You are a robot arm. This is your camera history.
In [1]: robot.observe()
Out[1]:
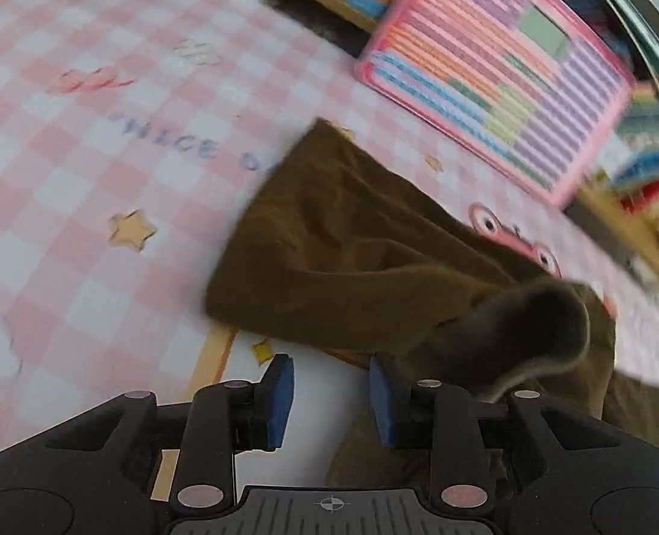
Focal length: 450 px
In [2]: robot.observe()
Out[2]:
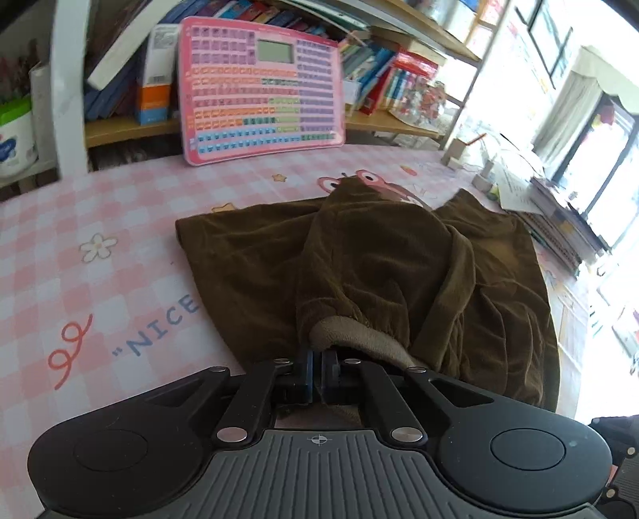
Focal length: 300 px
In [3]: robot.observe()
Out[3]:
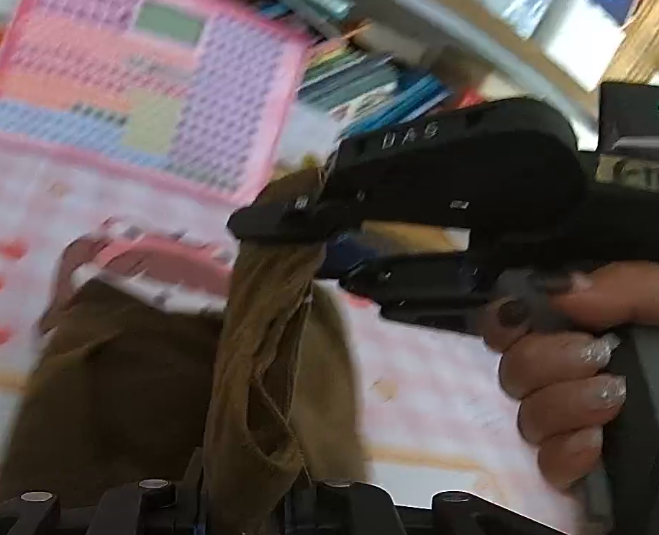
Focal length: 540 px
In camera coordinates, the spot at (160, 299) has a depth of 370 mm.
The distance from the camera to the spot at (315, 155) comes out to 635 mm.
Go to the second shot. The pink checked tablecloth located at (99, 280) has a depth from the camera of 196 mm.
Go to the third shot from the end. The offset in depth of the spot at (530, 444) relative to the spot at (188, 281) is -163 mm.
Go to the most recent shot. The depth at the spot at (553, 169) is 167 mm.
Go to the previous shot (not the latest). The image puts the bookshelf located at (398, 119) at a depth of 723 mm.
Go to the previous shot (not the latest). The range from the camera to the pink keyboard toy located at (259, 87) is 364 mm.
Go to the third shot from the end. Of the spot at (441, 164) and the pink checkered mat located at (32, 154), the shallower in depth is the pink checkered mat located at (32, 154).
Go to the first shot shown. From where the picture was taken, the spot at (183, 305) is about 226 mm away.
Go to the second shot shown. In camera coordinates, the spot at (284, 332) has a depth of 210 mm.
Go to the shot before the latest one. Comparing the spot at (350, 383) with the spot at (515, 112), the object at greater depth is the spot at (515, 112).
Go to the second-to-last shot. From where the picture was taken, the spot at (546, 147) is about 2254 mm away.
